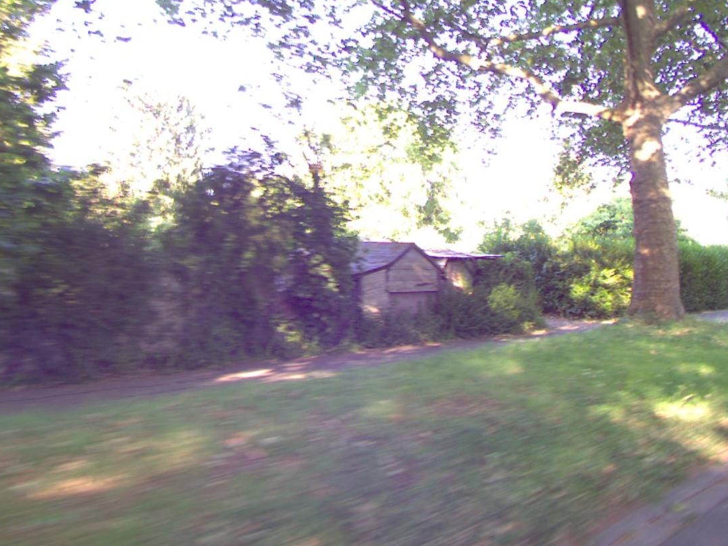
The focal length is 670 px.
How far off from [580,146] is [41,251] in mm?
17679

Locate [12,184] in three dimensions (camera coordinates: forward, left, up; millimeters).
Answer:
(9874, 5531, 1328)

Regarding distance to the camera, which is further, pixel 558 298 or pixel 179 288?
pixel 558 298

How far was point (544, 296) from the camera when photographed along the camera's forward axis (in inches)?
991

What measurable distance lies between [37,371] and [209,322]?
11.0 feet

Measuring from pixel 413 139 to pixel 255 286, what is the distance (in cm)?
878

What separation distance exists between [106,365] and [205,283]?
2.45 meters

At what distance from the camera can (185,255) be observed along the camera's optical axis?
1059 cm

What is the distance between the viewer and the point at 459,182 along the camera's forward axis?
6709cm

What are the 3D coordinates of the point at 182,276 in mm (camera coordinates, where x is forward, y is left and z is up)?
(12154, 3404, -69)

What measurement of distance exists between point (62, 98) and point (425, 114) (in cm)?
1261

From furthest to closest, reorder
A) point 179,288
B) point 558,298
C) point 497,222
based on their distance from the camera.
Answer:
1. point 497,222
2. point 558,298
3. point 179,288

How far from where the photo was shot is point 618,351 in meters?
9.49

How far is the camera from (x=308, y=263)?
1410 centimetres

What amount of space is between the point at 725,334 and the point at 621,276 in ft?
41.5

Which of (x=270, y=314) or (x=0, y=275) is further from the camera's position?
(x=270, y=314)

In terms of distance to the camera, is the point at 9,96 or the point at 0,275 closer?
the point at 0,275

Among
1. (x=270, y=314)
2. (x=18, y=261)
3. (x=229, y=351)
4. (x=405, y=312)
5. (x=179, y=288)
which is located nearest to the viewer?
(x=18, y=261)

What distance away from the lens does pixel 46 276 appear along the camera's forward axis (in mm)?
9636

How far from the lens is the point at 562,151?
23892 mm

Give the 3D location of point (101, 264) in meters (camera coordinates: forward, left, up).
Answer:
(9.75, 4.00, 0.11)

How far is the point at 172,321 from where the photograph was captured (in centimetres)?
1135

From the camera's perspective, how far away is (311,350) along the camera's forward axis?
542 inches
